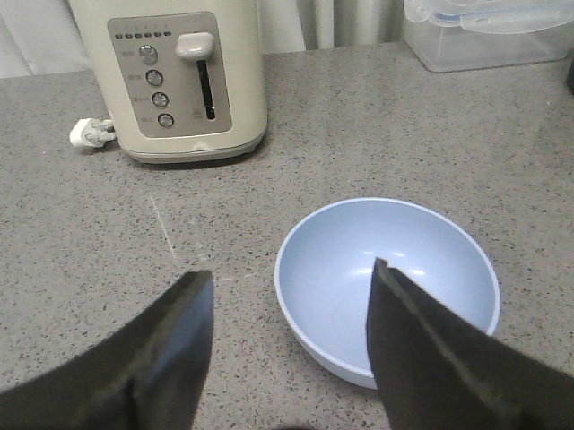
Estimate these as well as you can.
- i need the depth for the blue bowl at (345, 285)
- 325mm
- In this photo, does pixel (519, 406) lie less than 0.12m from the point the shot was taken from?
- yes
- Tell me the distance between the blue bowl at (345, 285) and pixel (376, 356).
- 216mm
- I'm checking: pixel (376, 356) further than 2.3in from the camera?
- yes
